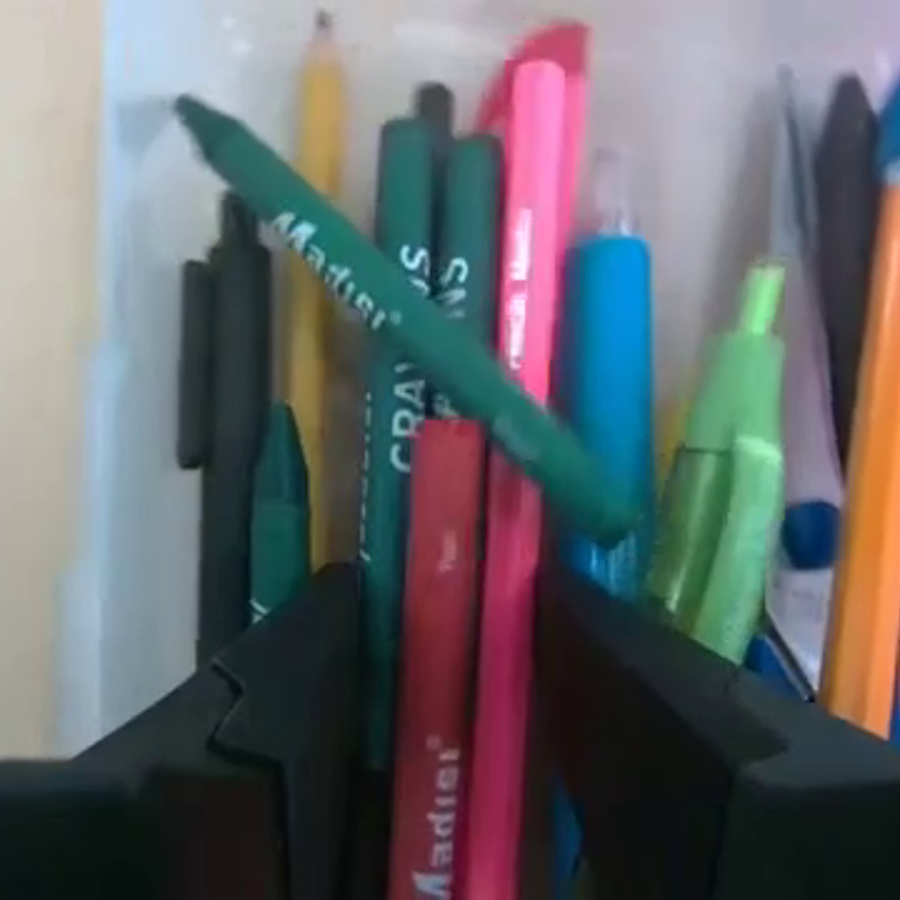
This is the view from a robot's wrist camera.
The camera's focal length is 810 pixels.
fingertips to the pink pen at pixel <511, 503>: 0.6 inches
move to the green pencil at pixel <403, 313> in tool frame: Left by 0.2 inches / up by 1.5 inches / forward by 0.2 inches
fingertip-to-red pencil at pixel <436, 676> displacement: Left by 0.1 inches / down by 0.2 inches / back by 0.5 inches
